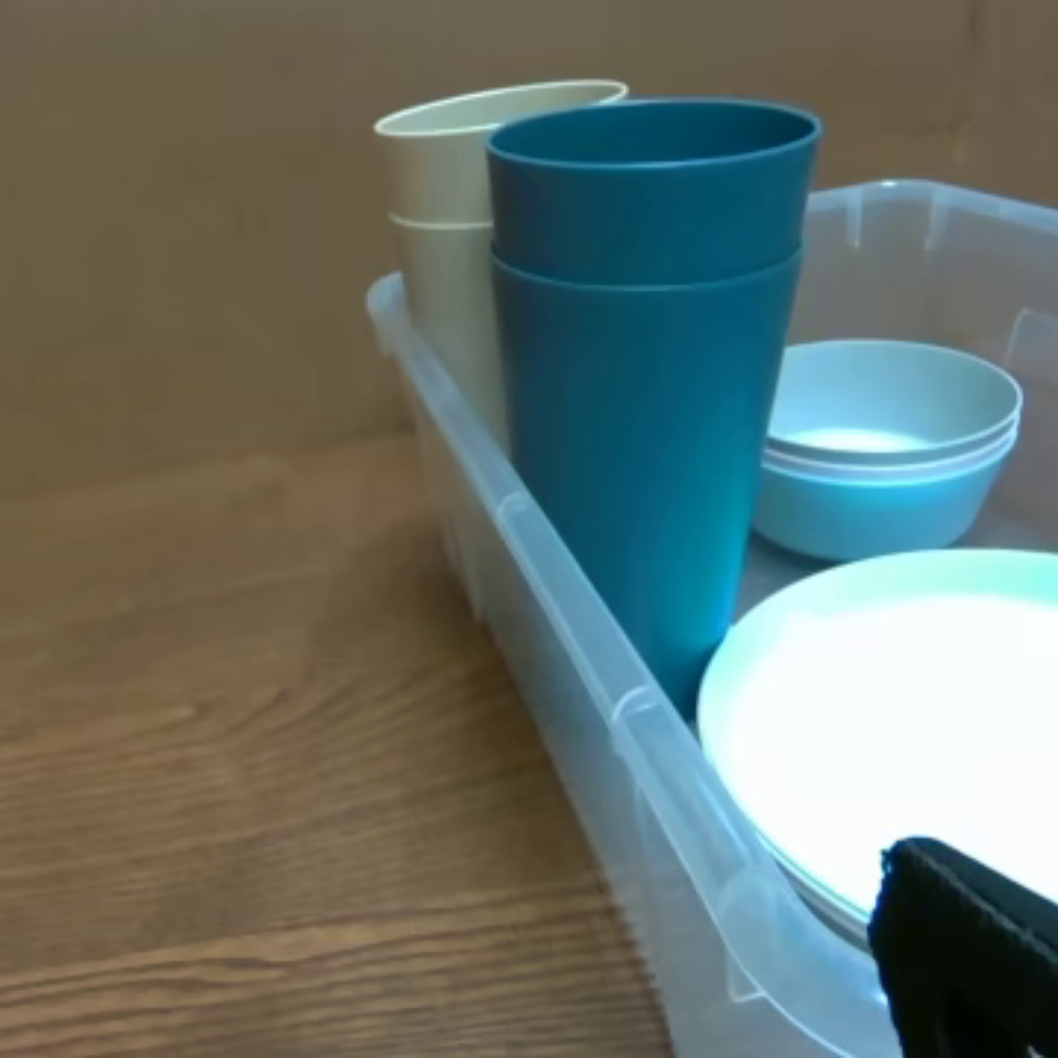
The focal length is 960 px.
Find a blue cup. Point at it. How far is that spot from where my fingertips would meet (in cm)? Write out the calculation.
Where the fingertips would meet: at (406, 869), depth ≈ 9.5 cm
Blue cup: at (650, 189), depth ≈ 22.8 cm
Ahead = object depth - fingertip depth = 22.8 - 9.5 = 13.3 cm
Right of the fingertips ≈ 5.7 cm
Down from the fingertips ≈ -11.6 cm
Distance = √(ahead² + right² + down²) = √(13.3² + 5.7² + (-11.6)²) = 18.5 cm
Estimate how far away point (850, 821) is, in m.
0.276
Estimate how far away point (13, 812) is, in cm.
36.1
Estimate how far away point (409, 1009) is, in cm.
26.7
